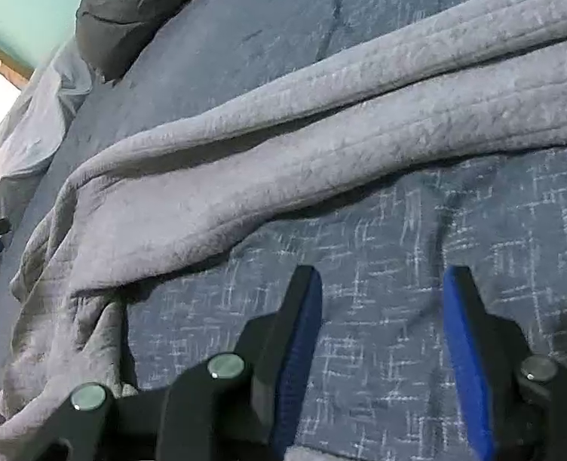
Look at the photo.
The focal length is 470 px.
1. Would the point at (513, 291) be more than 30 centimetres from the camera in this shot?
No.
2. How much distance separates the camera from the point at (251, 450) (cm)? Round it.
8 centimetres.
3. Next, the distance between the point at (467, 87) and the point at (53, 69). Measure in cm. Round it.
138 centimetres.
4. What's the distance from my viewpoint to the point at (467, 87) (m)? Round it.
0.19 metres.
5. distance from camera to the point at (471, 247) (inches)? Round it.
7 inches.
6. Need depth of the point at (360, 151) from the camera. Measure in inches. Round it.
9 inches.
